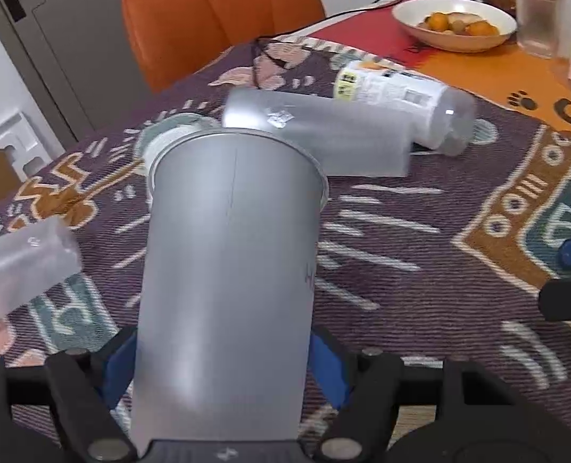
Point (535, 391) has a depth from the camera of 8 inches.
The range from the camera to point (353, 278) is 11 inches.
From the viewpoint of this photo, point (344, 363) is 4 inches away.
